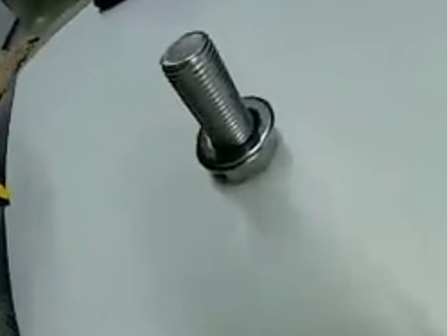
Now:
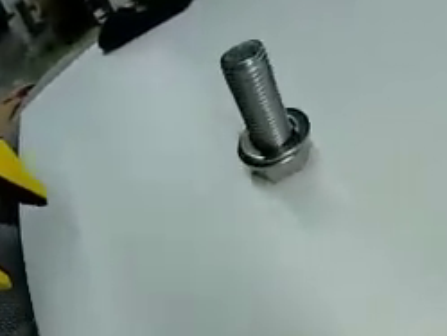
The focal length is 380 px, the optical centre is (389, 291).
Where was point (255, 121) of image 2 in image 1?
[211, 121]
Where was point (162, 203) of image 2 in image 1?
[129, 196]
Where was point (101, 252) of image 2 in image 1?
[73, 244]
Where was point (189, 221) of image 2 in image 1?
[152, 220]
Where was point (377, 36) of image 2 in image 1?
[380, 5]
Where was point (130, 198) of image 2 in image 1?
[101, 187]
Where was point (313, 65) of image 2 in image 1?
[301, 38]
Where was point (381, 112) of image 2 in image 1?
[367, 100]
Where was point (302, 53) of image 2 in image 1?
[293, 22]
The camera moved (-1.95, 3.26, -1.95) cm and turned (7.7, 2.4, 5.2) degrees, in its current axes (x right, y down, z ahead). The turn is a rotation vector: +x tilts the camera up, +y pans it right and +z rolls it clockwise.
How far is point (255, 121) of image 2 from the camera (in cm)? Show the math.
In image 1: (211, 121)
Lens distortion: too large to triangulate
Depth by eye ≈ 14.5 cm
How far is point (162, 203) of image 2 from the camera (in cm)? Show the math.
In image 1: (129, 196)
Lens distortion: too large to triangulate
Depth by eye ≈ 17.5 cm
